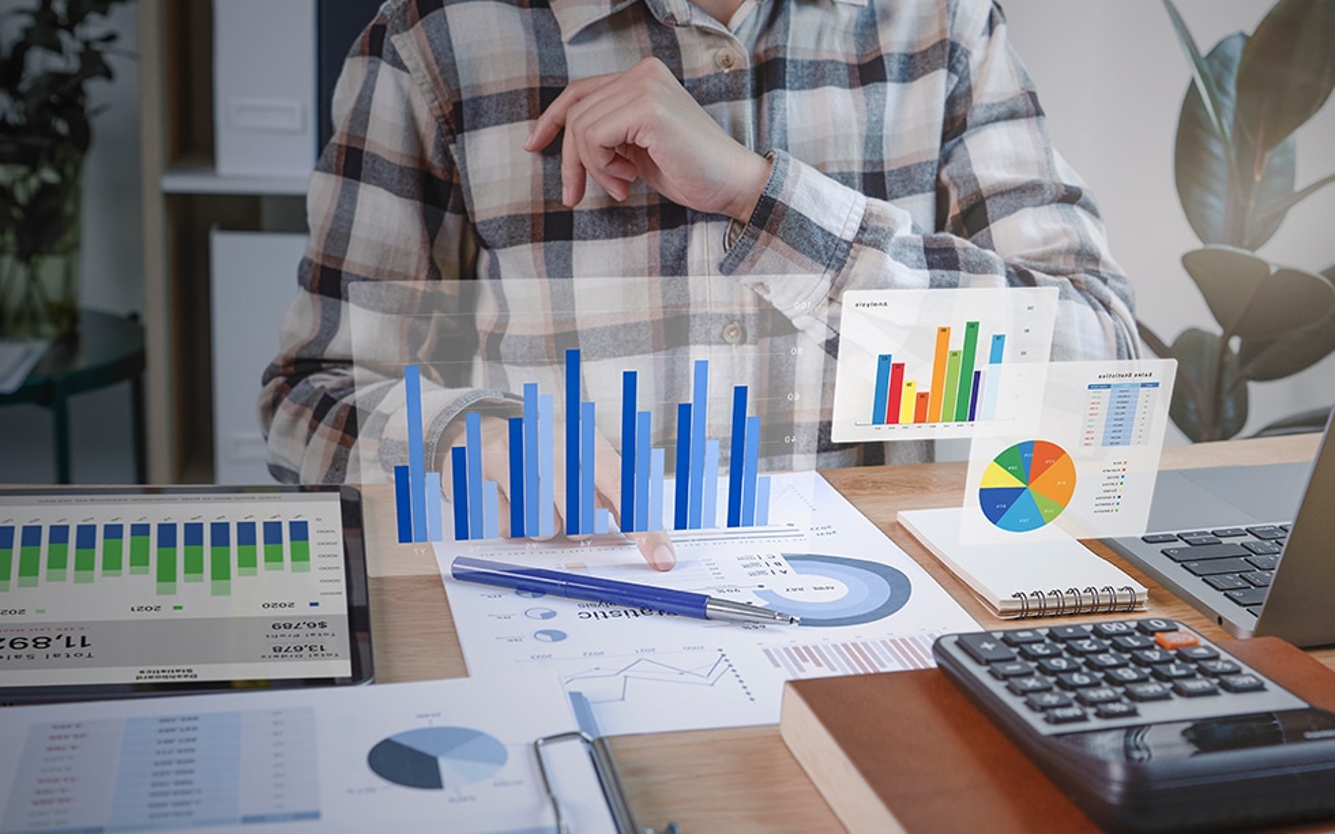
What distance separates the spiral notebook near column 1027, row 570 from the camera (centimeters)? It's about 80.4 cm away.
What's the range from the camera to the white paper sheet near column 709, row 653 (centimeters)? The depth is 72.9 cm.
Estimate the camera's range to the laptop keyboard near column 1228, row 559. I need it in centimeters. 82.4 cm, roughly.
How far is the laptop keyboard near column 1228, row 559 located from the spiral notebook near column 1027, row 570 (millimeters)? About 98 mm apart.
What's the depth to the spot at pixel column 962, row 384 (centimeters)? Looks like 79.7 cm.
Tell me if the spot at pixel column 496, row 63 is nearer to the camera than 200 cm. Yes.
